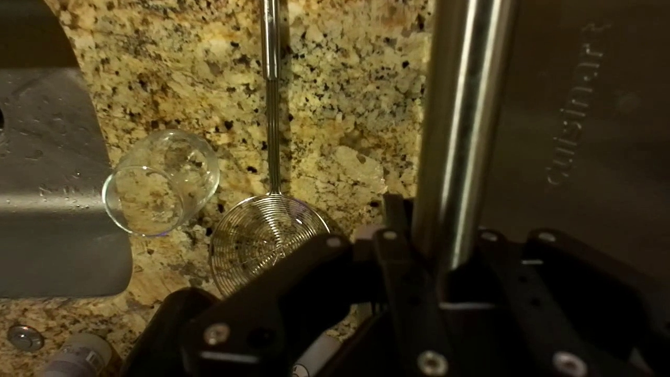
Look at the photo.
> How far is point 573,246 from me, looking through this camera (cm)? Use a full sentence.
From where the picture was taken, point 573,246 is about 11.9 cm away.
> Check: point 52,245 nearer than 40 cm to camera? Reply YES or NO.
NO
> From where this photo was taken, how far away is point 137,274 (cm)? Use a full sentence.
The z-distance from the camera to point 137,274 is 49.4 cm.
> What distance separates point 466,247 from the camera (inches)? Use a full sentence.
The range from the camera to point 466,247 is 4.6 in.
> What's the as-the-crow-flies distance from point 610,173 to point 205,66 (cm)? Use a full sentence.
A straight line from point 610,173 to point 205,66 would be 39.8 cm long.
